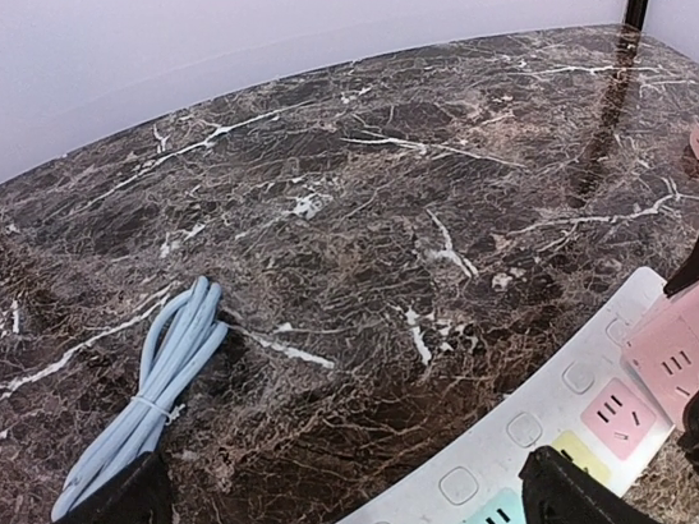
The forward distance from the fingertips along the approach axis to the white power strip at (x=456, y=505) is 4.2 cm.
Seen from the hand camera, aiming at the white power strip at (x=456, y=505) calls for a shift down.
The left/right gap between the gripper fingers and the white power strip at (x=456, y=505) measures 4.7 cm to the right.
